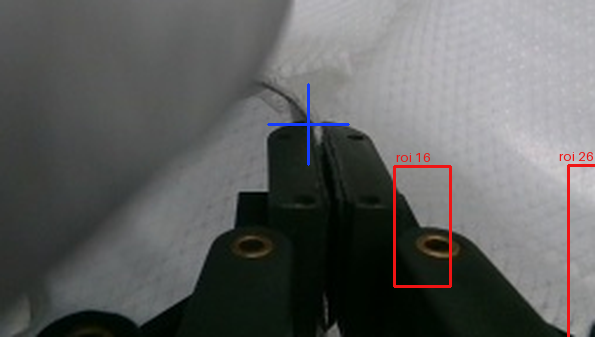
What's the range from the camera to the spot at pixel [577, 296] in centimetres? 20.3
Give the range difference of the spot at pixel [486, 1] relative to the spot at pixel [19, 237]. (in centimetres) 6.6
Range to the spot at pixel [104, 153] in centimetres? 19.7
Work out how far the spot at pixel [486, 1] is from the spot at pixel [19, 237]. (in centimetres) 23.7
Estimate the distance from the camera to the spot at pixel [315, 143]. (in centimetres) 11.1
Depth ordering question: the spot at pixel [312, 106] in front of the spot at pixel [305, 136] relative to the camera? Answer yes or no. no
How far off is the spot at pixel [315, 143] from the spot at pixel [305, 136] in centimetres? 0.3
